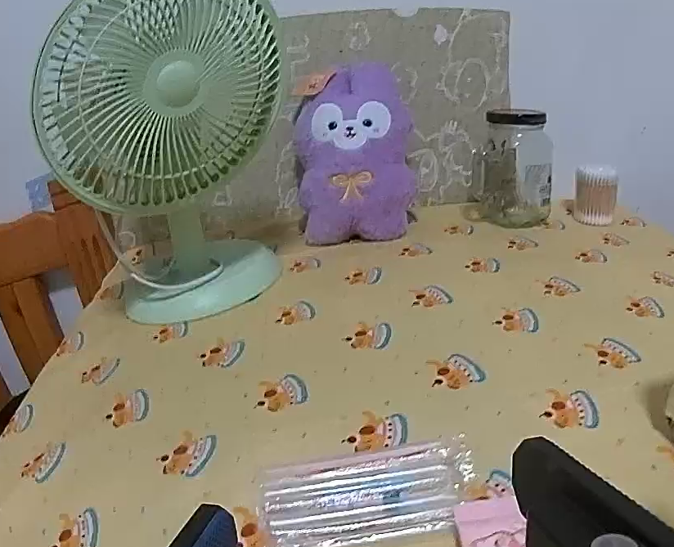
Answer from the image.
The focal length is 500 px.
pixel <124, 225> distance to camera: 0.662 m
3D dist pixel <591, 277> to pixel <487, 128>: 0.231 m
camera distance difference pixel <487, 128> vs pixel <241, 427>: 0.266 m
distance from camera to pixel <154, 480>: 0.264 m
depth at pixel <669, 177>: 0.677 m
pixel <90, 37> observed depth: 0.316 m
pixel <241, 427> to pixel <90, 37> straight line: 0.304 m
